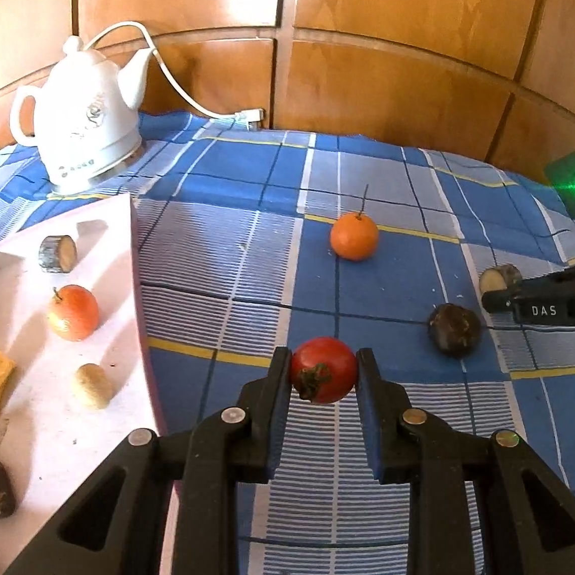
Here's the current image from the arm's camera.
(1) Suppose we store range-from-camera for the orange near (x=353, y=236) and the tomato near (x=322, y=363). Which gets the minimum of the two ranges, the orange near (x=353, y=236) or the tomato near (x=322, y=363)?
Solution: the tomato
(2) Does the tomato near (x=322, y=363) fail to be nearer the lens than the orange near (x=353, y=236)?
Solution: no
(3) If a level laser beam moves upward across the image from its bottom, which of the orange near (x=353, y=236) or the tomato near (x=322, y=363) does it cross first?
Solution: the tomato
